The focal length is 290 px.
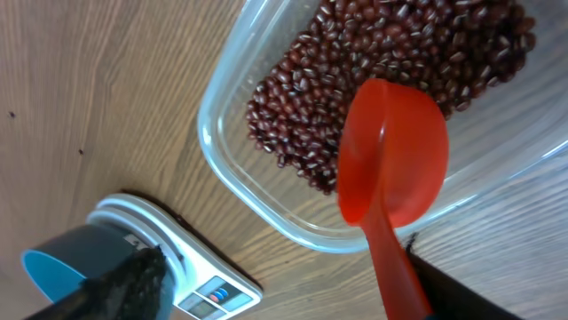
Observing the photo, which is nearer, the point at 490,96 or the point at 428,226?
the point at 490,96

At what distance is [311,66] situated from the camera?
0.507ft

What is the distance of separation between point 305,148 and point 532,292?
19.9cm

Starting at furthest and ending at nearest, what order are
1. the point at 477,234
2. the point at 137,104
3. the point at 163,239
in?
the point at 163,239, the point at 137,104, the point at 477,234

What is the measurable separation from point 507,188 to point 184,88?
0.242 m

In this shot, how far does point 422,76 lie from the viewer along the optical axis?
0.139 metres

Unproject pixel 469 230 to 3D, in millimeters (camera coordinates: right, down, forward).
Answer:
(134, 51, 203)

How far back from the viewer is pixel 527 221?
0.184m

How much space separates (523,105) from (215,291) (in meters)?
0.345

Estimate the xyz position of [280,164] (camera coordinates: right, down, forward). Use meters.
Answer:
(-0.001, 0.003, 0.180)

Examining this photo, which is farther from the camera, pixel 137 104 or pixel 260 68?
pixel 137 104

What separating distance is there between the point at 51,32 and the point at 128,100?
0.306ft

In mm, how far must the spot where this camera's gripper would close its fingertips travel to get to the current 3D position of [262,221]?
191

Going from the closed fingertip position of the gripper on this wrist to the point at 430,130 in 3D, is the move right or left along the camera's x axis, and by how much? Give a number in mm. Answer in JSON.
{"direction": "right", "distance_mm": 58}

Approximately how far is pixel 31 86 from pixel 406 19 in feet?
1.263

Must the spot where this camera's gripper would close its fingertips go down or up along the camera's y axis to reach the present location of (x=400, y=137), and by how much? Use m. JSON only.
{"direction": "up", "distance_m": 0.043}

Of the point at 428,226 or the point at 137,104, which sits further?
the point at 137,104

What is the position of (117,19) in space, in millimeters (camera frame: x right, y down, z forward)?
(-131, -111, 228)

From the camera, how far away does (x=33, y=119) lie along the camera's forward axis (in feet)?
1.151

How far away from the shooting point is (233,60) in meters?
0.126

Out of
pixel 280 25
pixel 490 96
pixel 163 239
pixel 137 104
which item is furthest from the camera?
pixel 163 239

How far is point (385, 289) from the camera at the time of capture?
3.44 inches

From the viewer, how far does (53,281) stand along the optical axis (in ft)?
1.111

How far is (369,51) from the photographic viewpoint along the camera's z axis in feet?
0.467

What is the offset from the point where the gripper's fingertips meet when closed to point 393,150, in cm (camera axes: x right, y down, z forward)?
(4.1, -3.8, 0.9)

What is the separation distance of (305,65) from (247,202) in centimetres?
8.2

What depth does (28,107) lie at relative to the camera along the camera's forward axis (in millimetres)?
341
